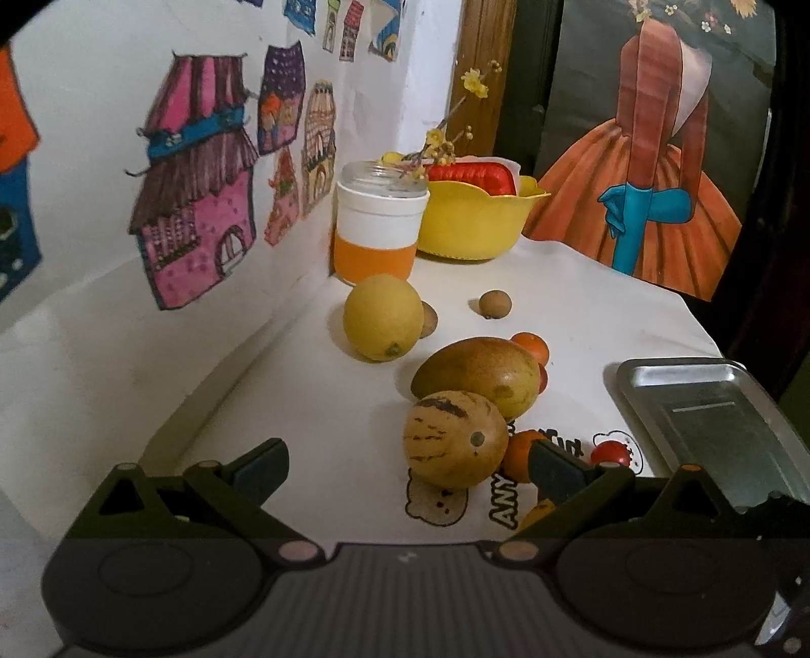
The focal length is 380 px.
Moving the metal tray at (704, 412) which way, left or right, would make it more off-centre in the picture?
right
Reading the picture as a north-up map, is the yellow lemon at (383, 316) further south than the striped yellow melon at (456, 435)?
no
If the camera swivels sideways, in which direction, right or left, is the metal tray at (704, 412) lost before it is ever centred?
left
